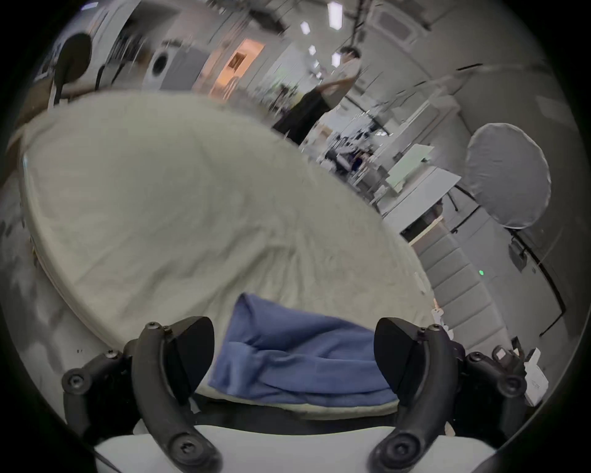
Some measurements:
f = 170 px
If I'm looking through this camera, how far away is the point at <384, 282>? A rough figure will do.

Looks like 49 cm.

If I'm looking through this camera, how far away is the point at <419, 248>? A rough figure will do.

Looks like 120 cm.

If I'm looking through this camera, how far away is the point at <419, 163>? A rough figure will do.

Looks like 330 cm.

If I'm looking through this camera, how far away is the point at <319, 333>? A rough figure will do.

Looks like 22 cm.

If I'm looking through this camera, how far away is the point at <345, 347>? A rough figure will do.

Looks like 23 cm.

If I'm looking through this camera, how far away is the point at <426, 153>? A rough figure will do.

Looks like 324 cm.

